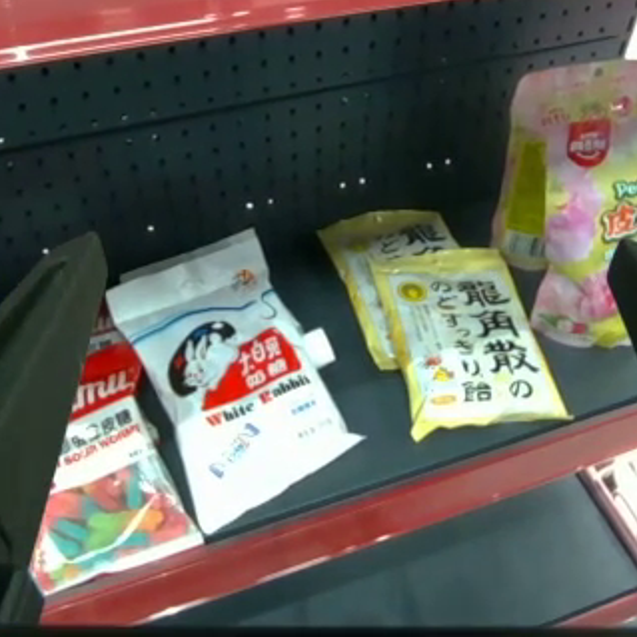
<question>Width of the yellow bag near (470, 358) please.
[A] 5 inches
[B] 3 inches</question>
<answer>[A]</answer>
